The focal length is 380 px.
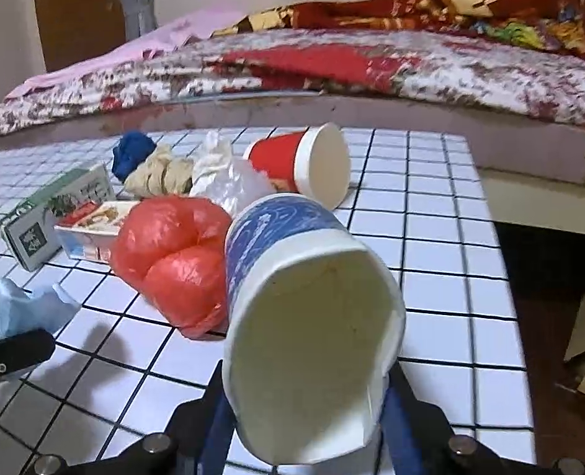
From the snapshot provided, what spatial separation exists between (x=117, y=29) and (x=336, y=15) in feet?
4.704

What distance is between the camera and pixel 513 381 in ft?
0.561

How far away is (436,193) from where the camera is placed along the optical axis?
34.2 centimetres

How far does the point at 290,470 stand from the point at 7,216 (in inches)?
13.54

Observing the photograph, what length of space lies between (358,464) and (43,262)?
1.098 ft

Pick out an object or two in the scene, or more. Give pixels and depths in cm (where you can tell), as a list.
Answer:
- bed [427,85]: 50.1 cm
- mask [30,304]: 16.4 cm
- blue paper cup [296,290]

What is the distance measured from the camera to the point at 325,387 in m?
0.113

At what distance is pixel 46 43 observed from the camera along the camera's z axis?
2054mm

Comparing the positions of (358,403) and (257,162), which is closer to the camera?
(358,403)

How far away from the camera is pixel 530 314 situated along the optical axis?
752 millimetres

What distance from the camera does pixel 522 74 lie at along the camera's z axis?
495 mm

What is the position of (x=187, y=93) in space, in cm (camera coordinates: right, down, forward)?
(-18.2, -25.1, 60.9)

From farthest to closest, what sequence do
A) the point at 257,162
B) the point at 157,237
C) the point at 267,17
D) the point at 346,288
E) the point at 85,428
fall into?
the point at 267,17
the point at 257,162
the point at 157,237
the point at 85,428
the point at 346,288

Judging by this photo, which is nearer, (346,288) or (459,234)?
(346,288)

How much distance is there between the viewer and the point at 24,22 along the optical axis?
1.946 metres

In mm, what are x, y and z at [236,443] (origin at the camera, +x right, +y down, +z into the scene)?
(-28, 100, 165)

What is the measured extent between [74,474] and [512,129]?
61.9 centimetres

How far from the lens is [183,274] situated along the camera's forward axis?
8.34 inches
